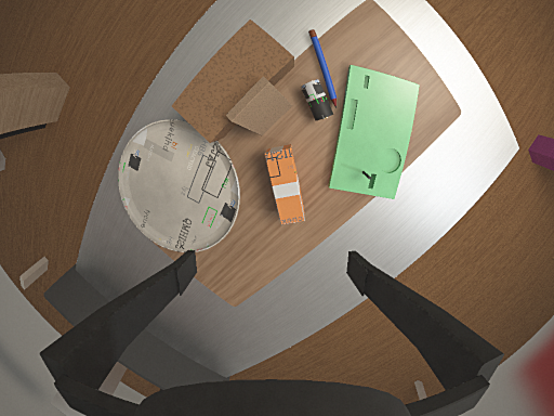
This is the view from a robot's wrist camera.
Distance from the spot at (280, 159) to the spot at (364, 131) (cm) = 12.1
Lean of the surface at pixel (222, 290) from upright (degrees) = 90
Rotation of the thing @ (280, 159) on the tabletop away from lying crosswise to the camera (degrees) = 78
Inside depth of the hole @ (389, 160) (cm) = 0.6
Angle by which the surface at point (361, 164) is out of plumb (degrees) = 90
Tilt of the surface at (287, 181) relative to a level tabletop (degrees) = 0
